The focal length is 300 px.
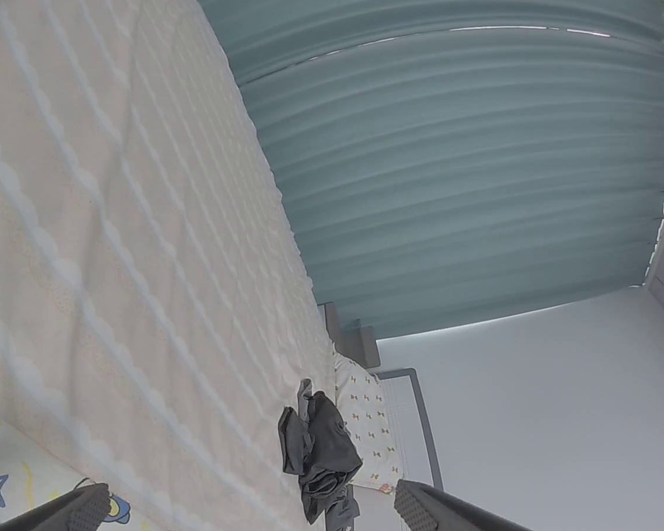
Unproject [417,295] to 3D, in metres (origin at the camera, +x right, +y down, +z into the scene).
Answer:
(0.537, 0.172, 1.942)

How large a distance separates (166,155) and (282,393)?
50.5cm

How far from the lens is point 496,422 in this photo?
1433 mm

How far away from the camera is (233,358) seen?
0.426m

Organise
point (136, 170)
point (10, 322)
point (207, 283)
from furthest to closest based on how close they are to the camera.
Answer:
1. point (207, 283)
2. point (136, 170)
3. point (10, 322)

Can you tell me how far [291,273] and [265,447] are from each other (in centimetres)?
65.9

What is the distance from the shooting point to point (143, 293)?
261mm

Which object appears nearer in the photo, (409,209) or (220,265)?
(220,265)

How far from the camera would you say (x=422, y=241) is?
67.54 inches

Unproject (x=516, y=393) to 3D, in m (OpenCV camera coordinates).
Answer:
(1.073, 0.644, 1.552)

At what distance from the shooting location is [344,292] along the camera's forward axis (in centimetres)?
193.9

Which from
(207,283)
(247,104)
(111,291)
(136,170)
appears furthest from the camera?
(247,104)

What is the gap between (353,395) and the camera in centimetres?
137.4

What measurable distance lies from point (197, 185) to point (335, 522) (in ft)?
3.125

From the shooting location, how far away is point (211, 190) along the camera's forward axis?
1.707ft

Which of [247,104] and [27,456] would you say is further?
[247,104]

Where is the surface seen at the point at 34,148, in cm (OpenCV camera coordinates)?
(-21.8, -10.9, 16.4)

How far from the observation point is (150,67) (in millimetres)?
404

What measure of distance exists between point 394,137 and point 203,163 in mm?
1113

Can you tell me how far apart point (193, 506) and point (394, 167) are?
1517mm

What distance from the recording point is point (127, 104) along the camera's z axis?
31.0 centimetres

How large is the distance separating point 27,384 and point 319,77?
4.717 feet

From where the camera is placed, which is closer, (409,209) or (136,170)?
(136,170)
